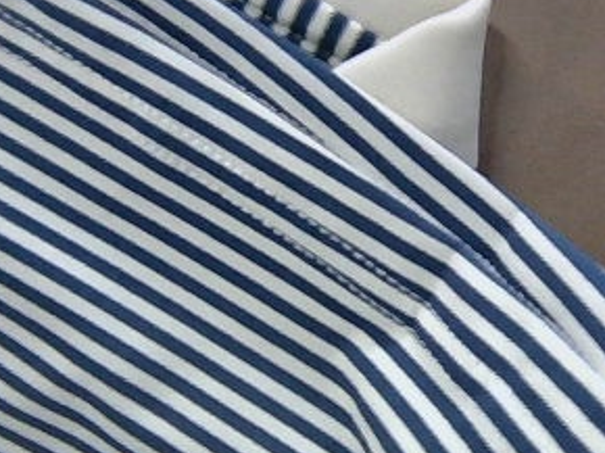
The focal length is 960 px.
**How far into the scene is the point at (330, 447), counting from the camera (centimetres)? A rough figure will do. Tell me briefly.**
Close to 20 centimeters.

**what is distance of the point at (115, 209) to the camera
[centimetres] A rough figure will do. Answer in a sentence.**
I'd say 21 centimeters.

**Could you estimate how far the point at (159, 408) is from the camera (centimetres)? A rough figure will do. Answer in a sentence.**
I'd say 21 centimeters.

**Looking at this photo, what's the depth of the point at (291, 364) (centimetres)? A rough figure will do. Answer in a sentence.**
The point at (291, 364) sits about 20 centimeters away.

